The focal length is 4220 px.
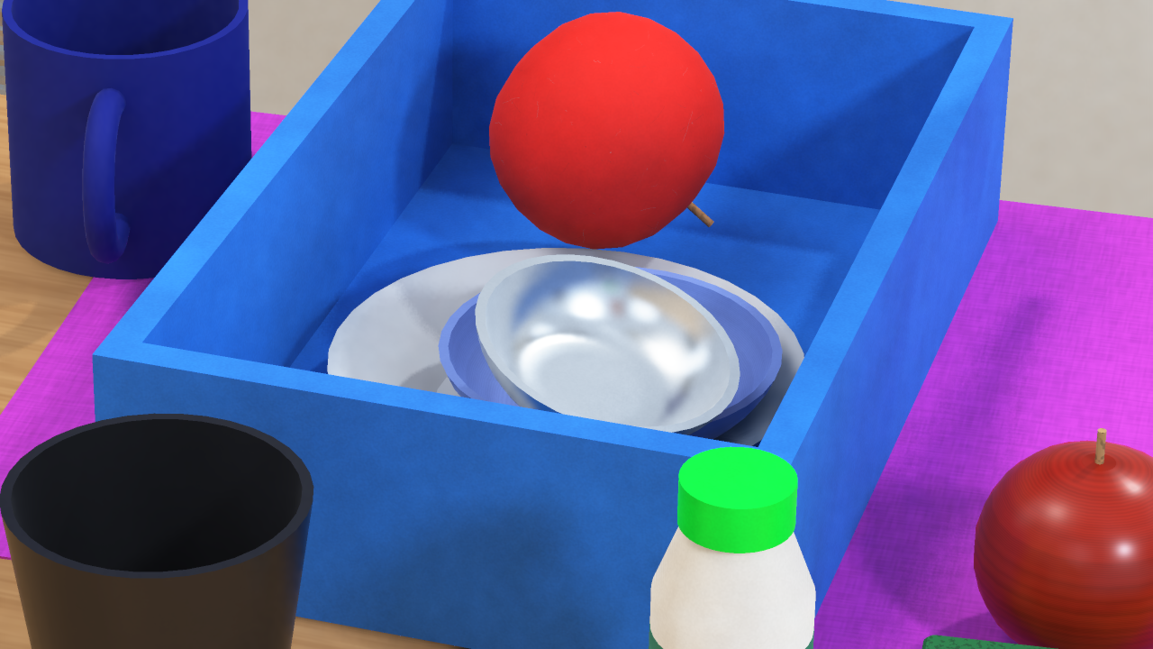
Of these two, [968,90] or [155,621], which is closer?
[155,621]

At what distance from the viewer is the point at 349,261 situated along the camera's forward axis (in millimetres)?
1360

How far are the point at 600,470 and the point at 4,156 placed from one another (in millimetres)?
375

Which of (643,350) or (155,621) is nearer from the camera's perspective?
(155,621)

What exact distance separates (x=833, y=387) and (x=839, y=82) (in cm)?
24.3

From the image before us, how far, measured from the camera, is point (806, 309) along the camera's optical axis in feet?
4.448

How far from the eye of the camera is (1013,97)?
2281 mm

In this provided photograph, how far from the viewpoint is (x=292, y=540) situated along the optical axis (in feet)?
3.543

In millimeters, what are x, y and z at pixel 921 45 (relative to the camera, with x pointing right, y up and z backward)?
(113, 91, -1383)

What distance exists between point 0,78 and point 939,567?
247.3 centimetres

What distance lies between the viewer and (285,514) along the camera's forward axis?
111.4 cm

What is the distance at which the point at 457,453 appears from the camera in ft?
3.800

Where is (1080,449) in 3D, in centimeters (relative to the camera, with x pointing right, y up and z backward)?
(14.0, -3.5, -117.4)

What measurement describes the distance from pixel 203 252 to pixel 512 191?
0.138 m

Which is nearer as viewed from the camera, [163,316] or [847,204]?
[163,316]

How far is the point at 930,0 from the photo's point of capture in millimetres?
2260

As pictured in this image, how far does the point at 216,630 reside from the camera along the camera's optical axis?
42.30 inches
